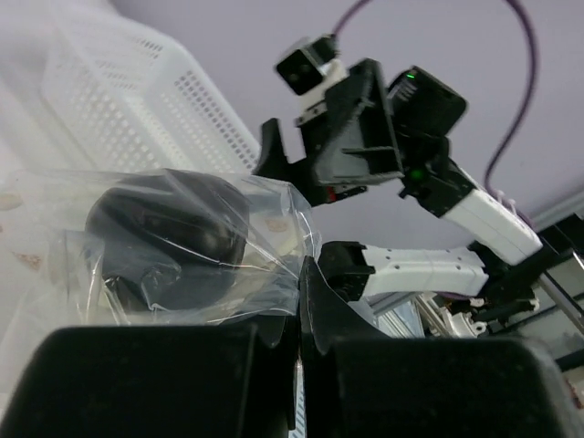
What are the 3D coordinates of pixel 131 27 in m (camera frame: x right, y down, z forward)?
(-0.214, -0.249, 0.458)

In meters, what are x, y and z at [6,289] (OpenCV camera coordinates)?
(-0.223, 0.054, 0.271)

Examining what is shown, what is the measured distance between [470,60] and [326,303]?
727 millimetres

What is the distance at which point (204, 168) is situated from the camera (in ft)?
1.961

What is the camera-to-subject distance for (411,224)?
0.818 meters

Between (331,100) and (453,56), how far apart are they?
48.0 centimetres

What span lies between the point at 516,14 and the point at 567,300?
61.1 cm

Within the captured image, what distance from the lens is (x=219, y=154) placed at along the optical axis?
1.948 feet

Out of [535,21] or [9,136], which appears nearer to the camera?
[9,136]

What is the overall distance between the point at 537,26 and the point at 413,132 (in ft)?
1.538

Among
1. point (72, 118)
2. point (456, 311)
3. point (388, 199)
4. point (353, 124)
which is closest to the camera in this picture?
point (353, 124)

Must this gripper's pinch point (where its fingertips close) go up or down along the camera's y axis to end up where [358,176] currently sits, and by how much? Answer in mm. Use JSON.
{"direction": "up", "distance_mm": 51}

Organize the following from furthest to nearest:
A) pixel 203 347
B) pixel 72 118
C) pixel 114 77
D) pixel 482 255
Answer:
pixel 482 255 > pixel 114 77 > pixel 72 118 > pixel 203 347

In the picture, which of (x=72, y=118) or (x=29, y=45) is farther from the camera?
(x=29, y=45)

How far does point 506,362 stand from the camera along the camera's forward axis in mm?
32

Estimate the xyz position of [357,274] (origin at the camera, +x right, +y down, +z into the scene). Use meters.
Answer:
(0.083, 0.075, 0.487)

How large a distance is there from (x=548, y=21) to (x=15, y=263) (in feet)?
2.756

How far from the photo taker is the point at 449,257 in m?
0.542

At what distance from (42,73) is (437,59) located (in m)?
0.638

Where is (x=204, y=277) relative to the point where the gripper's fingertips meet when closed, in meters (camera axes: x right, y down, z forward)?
(-0.041, 0.006, 0.007)

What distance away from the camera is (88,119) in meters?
0.380

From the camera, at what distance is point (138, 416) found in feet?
0.097

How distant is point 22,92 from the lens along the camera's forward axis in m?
0.390

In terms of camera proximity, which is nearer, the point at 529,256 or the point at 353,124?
the point at 353,124

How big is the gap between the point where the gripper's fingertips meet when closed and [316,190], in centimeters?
19.9

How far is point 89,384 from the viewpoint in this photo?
31 millimetres

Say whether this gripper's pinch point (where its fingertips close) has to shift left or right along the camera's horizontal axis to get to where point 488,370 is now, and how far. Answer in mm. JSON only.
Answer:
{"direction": "right", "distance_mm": 16}
